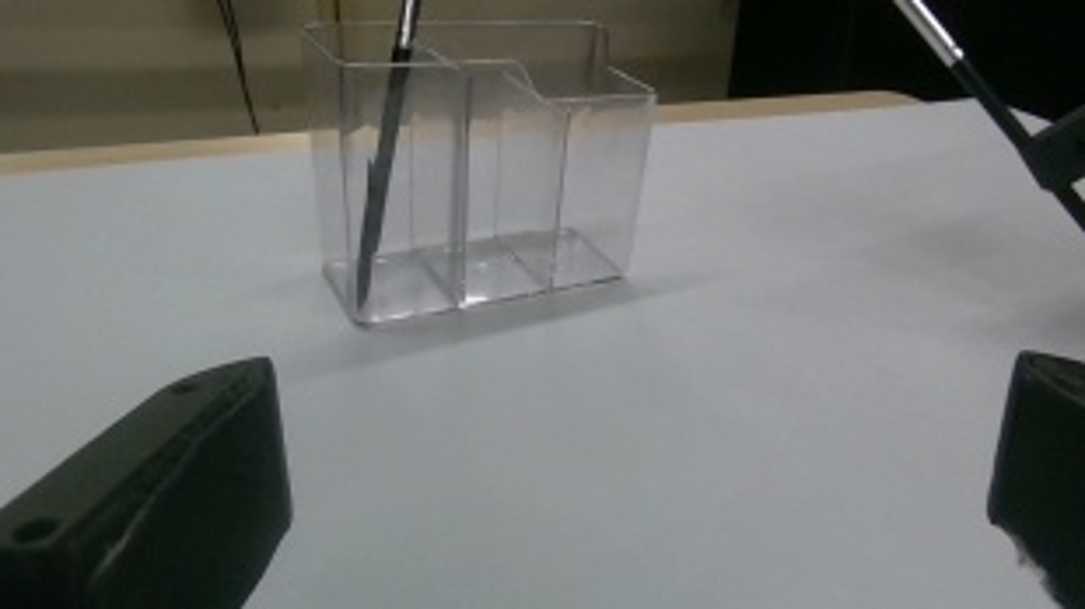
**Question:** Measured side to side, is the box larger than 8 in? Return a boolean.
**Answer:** false

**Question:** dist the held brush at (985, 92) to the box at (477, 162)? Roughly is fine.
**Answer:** around 9 in

